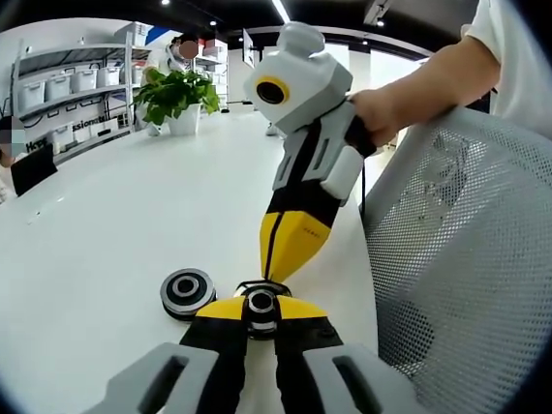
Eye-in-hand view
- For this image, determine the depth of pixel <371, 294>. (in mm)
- Approx. 150 millimetres.
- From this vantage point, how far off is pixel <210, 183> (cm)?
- Approx. 33.0 centimetres.
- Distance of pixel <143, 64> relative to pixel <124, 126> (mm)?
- Approx. 1143 millimetres.
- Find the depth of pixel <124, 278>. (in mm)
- Approx. 146 millimetres.
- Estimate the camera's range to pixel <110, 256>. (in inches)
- Approx. 6.5 inches.
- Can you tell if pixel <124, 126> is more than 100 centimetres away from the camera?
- Yes.
